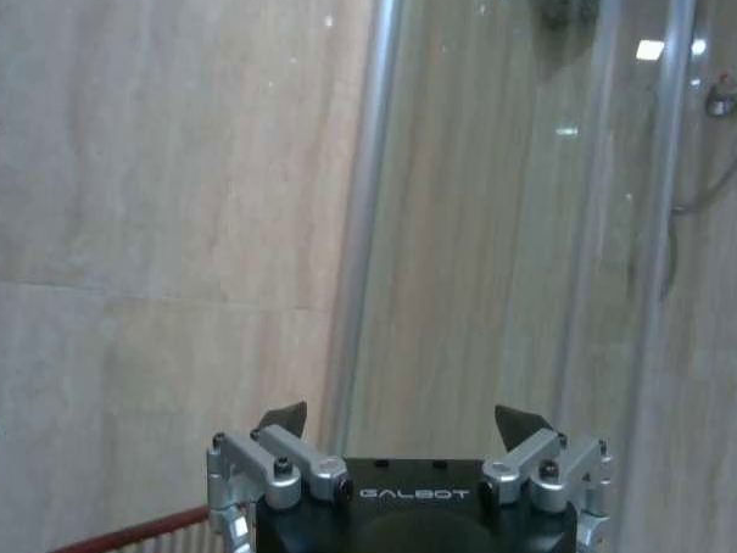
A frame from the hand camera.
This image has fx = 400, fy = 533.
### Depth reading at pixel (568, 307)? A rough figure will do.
Roughly 123 centimeters

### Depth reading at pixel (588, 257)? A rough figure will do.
Roughly 121 centimeters

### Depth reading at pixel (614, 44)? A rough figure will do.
Roughly 123 centimeters

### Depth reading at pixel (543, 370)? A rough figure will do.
Roughly 126 centimeters

